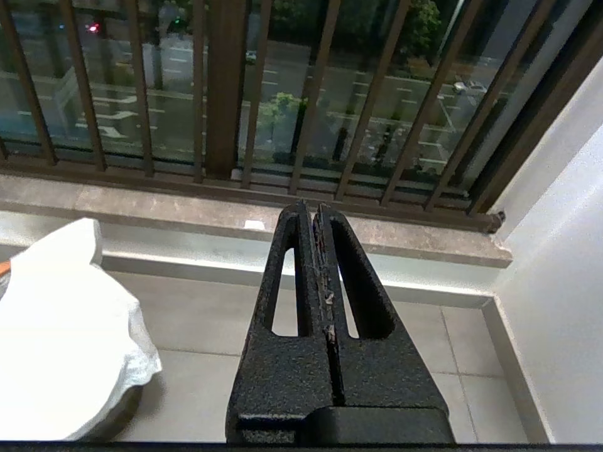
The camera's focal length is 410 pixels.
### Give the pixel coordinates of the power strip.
not in this picture

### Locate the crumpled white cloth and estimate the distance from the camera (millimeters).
(43, 351), 706 millimeters

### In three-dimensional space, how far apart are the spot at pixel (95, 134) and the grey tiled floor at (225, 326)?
632 millimeters

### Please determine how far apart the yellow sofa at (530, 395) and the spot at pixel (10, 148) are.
not in frame

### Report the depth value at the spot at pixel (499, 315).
1295 millimeters

